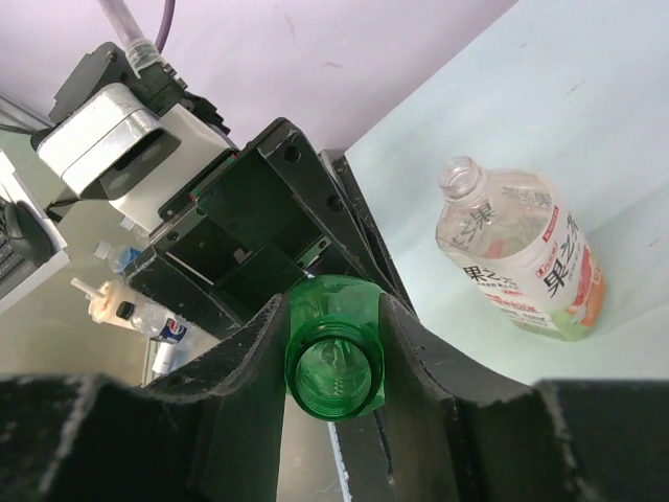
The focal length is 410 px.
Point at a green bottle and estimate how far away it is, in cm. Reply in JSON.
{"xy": [332, 352], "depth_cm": 13.7}
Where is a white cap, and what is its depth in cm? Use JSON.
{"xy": [102, 248], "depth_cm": 78.8}
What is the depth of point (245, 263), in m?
0.22
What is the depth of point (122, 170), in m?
0.18
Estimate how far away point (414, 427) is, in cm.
8.6
